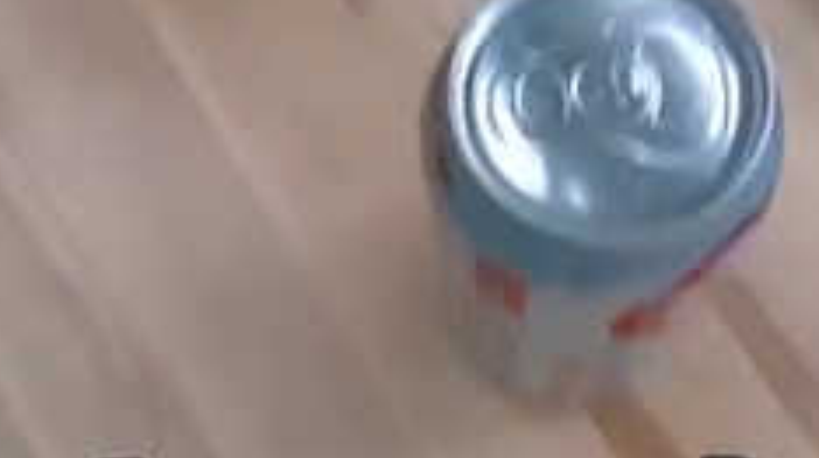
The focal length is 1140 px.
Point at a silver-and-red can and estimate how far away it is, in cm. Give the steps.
Position in the image: (603, 169)
Endpoints: (453, 47), (708, 271)
Size in pixels = √((708 - 453)² + (271 - 47)²) = 339 px
Real size ≈ 5.8 cm
Distance = focal length × real size / size in pixels = 1140 × 5.8 / 339 = 19.5 cm
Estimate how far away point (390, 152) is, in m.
0.33
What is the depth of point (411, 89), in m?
0.33
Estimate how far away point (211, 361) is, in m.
0.32
